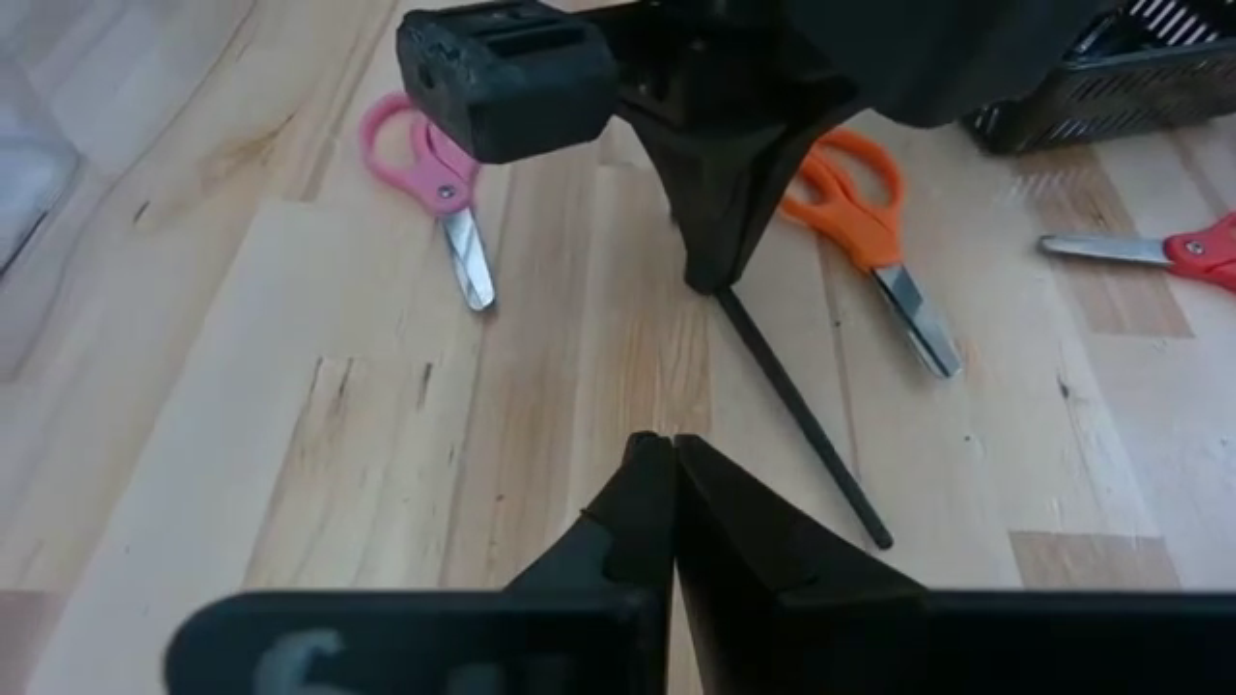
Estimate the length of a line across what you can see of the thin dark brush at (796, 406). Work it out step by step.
Actual size ≈ 10.1 cm
Edge pixels: (720, 287), (887, 547)
Size in pixels = sqrt((887 - 720)^2 + (547 - 287)^2) = 309 px
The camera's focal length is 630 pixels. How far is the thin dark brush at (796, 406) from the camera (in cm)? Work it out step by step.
Depth = focal length * actual size / size in pixels = 630 * 10.1 / 309 = 20.6 cm
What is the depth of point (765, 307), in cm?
22.6
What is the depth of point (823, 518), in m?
0.19
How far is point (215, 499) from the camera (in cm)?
18.3
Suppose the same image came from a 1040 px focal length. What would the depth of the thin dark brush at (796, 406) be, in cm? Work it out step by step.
Depth = focal length * actual size / size in pixels = 1040 * 10.1 / 309 = 34.0 cm
